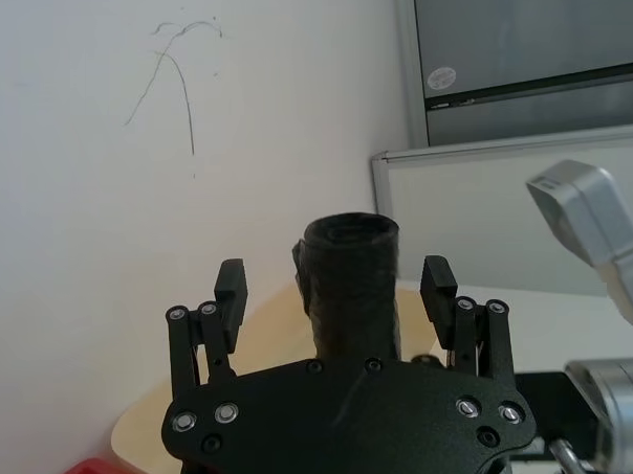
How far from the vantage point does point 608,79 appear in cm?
95.9

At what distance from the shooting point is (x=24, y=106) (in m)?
0.304

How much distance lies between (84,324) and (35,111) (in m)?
0.187

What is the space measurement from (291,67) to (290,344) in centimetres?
41.4

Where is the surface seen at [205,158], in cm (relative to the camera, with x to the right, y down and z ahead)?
(-12.4, -8.9, 46.5)

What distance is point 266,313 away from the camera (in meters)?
0.595

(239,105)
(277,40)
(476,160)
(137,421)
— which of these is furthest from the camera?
(476,160)

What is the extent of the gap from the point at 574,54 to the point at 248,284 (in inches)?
38.04

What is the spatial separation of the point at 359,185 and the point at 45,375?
62.5 centimetres

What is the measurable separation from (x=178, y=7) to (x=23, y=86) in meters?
0.179

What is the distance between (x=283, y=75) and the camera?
576 millimetres

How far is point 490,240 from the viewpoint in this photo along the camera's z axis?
0.827m

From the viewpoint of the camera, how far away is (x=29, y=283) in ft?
1.091

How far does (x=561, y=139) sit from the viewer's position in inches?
28.23

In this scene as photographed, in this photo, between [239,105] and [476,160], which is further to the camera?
[476,160]

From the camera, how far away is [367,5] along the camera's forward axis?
82.5cm

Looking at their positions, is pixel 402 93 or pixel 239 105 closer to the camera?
pixel 239 105

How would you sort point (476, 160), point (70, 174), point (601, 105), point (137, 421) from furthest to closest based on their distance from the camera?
point (601, 105), point (476, 160), point (137, 421), point (70, 174)

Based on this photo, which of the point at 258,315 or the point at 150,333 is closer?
the point at 150,333

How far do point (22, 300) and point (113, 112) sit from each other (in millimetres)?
174

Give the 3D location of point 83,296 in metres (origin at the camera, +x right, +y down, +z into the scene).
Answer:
(-0.211, 0.054, 0.373)

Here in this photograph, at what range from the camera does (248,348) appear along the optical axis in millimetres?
567

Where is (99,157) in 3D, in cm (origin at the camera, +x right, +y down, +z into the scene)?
(-18.9, -6.9, 35.7)
